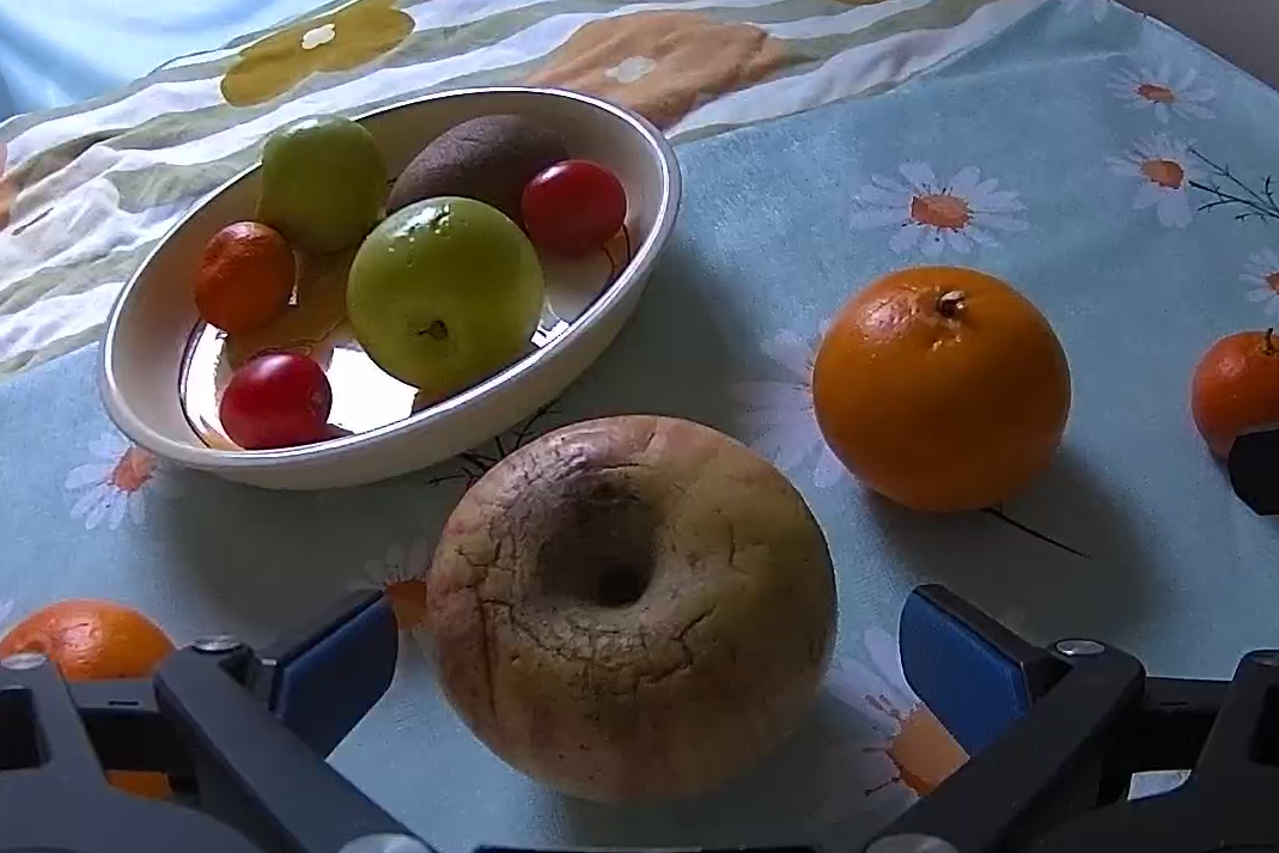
Question: Pick the farther one: the large yellowish apple at <632, 586> or the brown kiwi at <492, 154>.
Answer: In terms of distance to the camera, between the large yellowish apple at <632, 586> and the brown kiwi at <492, 154> the larger belongs to the brown kiwi.

Question: What's the depth to the red tomato at <572, 203> in cm?
Answer: The camera is separated from the red tomato at <572, 203> by 27.5 cm.

Question: Any idea how wide the large yellowish apple at <632, 586> is in cm?
Answer: The large yellowish apple at <632, 586> has a width of 6.7 cm.

Question: Please estimate how far the brown kiwi at <492, 154> lies from the large yellowish apple at <632, 586>. Use cm.
Answer: The actual distance between the brown kiwi at <492, 154> and the large yellowish apple at <632, 586> is close to 18.8 cm.

